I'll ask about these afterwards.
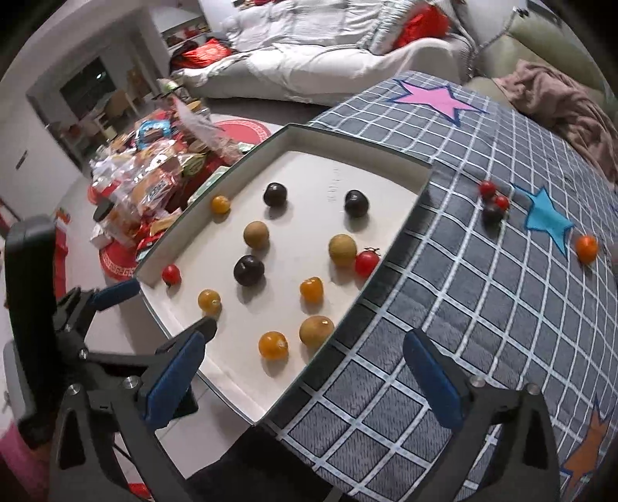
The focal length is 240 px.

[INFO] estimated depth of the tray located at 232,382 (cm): 17.8
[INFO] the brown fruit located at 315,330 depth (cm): 16.6
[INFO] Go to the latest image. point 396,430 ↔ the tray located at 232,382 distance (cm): 14.0
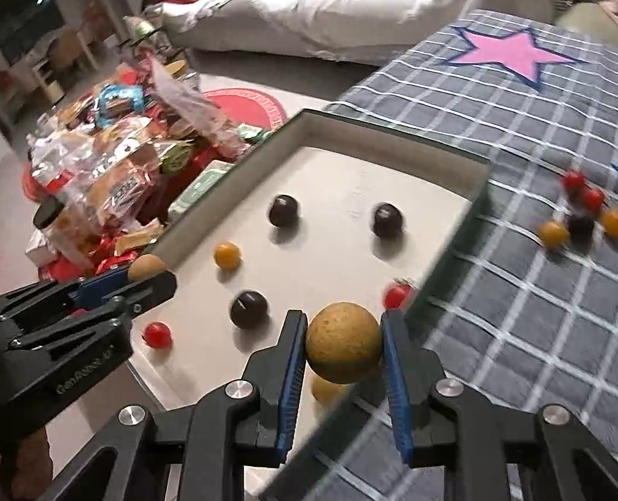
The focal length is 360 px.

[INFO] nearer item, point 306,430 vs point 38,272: point 306,430
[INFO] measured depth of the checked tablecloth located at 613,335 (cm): 17.3
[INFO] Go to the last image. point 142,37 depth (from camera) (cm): 194.2
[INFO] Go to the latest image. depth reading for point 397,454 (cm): 18.2
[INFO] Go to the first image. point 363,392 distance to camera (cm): 15.9
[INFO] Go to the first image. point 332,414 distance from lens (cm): 15.5
